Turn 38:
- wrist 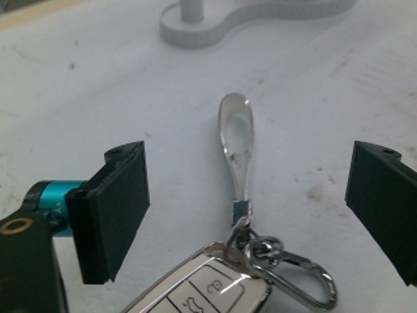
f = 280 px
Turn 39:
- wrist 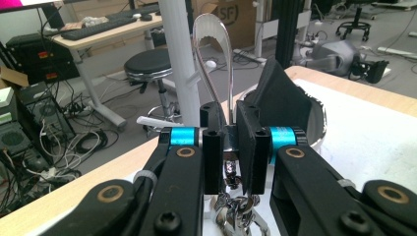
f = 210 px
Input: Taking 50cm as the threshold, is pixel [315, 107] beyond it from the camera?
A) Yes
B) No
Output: B
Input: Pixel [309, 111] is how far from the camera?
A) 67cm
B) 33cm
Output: B
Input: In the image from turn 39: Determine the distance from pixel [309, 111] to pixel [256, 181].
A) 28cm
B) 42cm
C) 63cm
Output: A
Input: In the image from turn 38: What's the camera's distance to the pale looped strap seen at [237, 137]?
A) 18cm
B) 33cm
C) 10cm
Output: A
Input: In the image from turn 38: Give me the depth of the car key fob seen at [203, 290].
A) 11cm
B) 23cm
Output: A
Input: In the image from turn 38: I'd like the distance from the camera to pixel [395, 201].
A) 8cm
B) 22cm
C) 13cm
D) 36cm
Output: A
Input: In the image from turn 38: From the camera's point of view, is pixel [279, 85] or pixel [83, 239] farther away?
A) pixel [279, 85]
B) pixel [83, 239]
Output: A
